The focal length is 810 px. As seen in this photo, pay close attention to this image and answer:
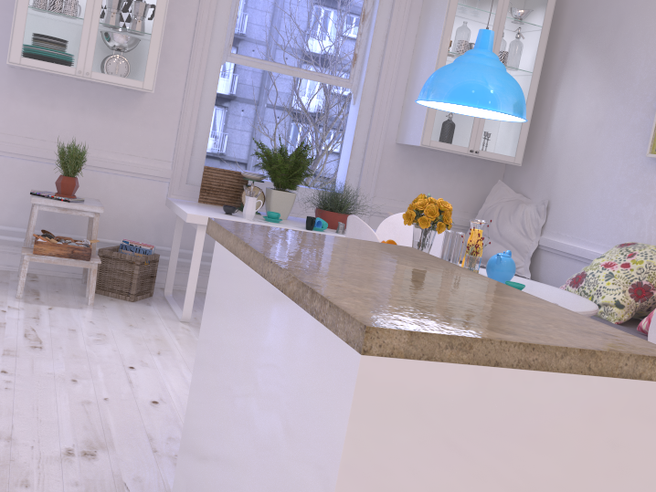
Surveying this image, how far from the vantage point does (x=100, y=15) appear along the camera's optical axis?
4.63m

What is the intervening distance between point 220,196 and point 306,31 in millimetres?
1379

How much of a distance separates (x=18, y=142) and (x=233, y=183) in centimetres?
133

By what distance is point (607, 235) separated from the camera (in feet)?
16.5

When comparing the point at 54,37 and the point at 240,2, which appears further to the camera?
the point at 240,2

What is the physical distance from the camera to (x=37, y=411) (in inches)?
113

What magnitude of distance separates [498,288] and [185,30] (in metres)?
3.83

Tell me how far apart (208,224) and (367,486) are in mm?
1175

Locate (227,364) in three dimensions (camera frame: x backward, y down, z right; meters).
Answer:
(-1.90, 0.28, -0.24)

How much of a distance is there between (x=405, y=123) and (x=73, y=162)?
2.33 meters

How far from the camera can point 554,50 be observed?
578 cm

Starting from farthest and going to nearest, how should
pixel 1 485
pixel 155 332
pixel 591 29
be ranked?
pixel 591 29 → pixel 155 332 → pixel 1 485

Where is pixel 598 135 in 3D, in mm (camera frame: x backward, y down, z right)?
(-5215, -714, 1749)

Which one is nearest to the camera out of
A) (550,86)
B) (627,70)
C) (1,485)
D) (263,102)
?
(1,485)

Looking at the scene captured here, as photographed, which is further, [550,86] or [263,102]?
[263,102]

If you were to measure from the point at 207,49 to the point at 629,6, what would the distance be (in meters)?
2.71

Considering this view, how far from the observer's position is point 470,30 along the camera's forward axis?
5439mm

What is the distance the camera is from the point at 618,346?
1.44 meters

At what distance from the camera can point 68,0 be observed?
4560 mm

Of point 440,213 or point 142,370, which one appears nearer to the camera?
point 142,370

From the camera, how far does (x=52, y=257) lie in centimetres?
440

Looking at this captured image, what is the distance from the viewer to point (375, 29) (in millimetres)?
5665

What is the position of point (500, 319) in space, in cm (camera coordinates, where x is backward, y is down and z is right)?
(-149, 14, 32)
